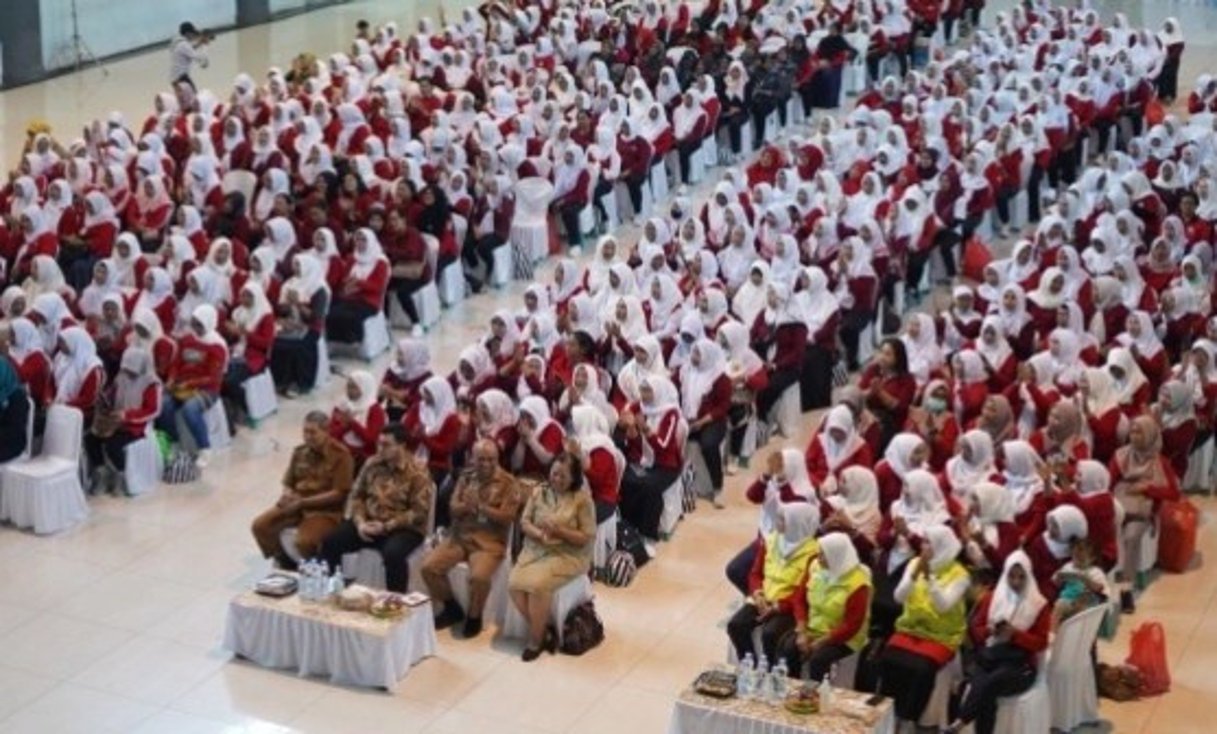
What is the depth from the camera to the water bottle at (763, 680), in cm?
990.6
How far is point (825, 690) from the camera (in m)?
9.766
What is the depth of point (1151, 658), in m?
10.852
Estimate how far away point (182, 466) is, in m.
13.805
